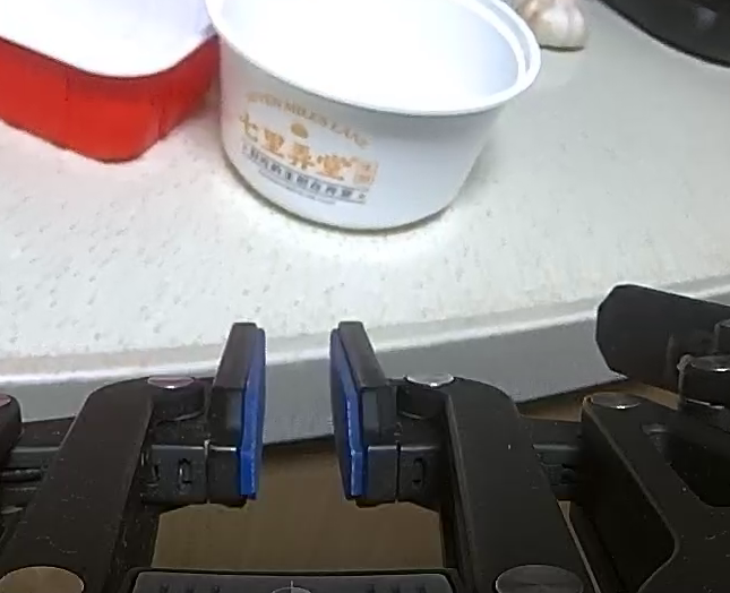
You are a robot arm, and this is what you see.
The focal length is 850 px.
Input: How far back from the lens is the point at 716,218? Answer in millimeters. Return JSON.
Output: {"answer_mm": 437}
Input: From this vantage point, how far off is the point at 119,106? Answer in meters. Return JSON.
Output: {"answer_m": 0.337}
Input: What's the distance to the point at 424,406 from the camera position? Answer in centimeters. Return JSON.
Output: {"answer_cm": 11.3}
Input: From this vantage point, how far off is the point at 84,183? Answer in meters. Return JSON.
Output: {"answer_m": 0.347}
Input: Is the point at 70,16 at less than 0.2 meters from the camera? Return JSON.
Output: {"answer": false}
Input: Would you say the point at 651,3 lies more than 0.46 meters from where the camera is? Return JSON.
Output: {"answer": true}
